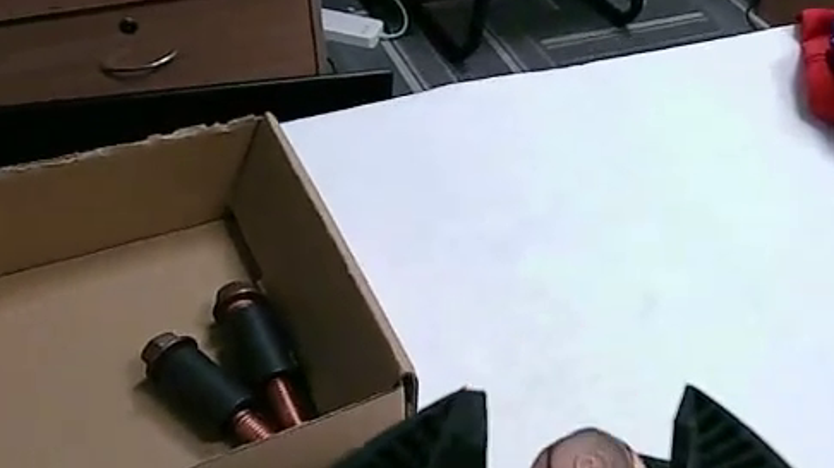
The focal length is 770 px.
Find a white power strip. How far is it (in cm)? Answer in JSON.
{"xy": [354, 30], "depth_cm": 202.8}
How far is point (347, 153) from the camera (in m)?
0.423
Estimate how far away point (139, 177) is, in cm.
34.4
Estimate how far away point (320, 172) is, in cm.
41.0
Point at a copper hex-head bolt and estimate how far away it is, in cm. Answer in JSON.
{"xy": [187, 378], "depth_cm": 29.8}
